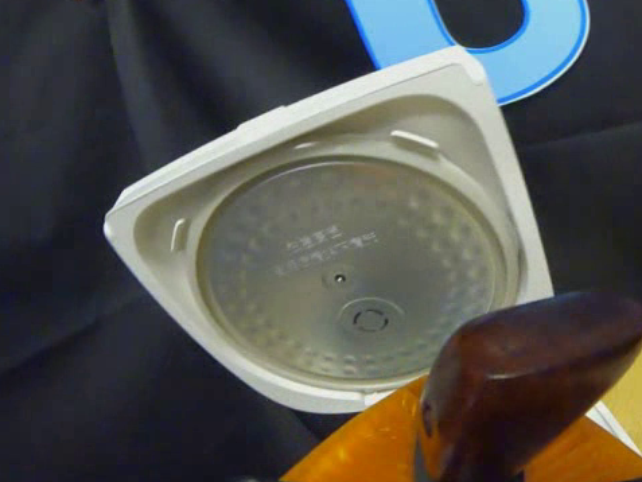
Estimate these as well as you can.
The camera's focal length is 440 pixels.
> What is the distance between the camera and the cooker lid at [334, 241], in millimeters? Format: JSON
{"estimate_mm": 239}
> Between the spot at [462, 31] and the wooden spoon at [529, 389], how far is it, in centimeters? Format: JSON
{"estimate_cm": 49}
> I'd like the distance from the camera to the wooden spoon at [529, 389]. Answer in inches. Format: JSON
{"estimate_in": 2}
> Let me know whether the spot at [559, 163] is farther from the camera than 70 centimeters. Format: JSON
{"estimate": false}
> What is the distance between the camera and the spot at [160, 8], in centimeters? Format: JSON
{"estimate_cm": 55}
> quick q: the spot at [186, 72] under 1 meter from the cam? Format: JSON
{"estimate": true}
